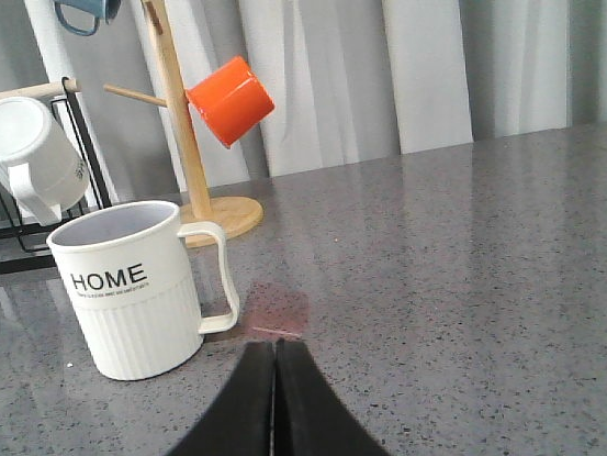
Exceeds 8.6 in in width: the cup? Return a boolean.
false

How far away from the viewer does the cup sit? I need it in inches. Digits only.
12.7

